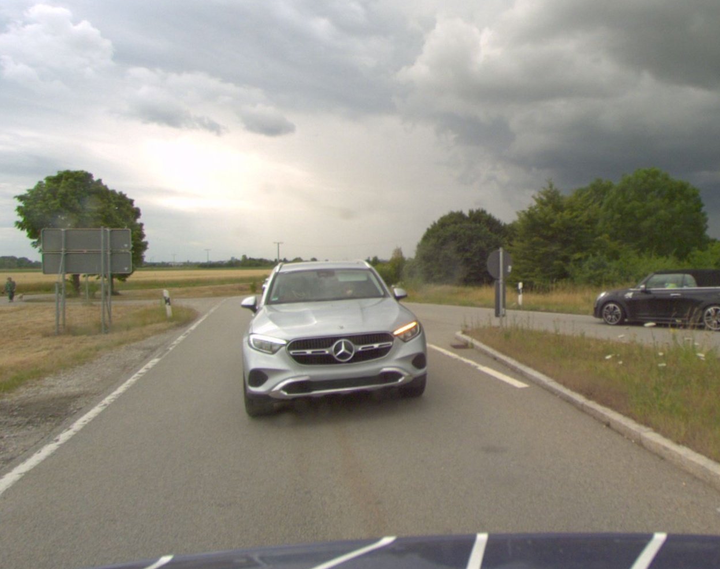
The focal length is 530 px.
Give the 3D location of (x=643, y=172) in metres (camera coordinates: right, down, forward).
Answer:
(18.15, -7.12, 30.14)

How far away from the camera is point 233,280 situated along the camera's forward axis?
71.7 metres

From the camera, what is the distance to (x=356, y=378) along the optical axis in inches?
208

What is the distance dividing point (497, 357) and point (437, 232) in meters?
39.9

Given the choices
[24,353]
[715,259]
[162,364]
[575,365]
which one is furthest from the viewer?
[715,259]

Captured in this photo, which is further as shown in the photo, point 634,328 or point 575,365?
point 634,328

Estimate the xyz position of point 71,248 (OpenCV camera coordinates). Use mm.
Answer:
(-7497, -1020, 16801)

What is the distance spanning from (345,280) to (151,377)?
4046 mm

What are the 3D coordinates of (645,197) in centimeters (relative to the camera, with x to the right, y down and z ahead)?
(1902, -577, 3135)

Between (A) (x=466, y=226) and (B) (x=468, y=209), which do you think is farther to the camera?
(B) (x=468, y=209)

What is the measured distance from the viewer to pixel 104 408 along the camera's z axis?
760 cm

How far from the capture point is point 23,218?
36.8 meters

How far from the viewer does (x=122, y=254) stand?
55.3 ft

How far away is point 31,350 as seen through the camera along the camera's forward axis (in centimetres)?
1454

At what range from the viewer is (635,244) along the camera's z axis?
29.4 metres

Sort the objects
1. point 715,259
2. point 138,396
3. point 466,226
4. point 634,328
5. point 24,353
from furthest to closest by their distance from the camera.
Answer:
point 466,226, point 715,259, point 24,353, point 634,328, point 138,396

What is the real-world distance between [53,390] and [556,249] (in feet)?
77.3

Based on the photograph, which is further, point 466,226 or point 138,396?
point 466,226

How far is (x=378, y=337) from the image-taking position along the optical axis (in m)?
5.40

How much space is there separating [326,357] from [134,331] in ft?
42.7

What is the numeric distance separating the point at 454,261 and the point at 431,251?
2673 millimetres

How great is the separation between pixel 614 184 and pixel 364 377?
131 feet

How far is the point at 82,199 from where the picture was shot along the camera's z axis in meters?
39.2
